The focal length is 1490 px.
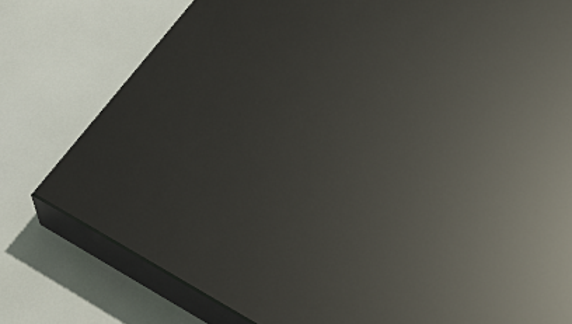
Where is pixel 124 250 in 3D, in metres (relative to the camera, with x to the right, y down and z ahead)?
(-0.049, 0.026, 0.449)

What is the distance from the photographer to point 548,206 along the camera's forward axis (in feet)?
1.487

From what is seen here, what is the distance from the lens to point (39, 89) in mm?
502

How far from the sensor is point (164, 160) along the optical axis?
463mm

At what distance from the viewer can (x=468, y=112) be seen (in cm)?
47.1

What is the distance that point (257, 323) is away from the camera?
43.5 cm

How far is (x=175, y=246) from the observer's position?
0.448 m

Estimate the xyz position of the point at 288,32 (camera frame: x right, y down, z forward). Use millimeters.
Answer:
(1, -42, 488)

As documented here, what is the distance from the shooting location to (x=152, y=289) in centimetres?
46.1

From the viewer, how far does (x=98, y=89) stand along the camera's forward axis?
1.648 ft

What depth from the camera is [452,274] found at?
1.450ft

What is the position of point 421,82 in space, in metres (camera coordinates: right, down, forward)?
(0.043, -0.026, 0.477)
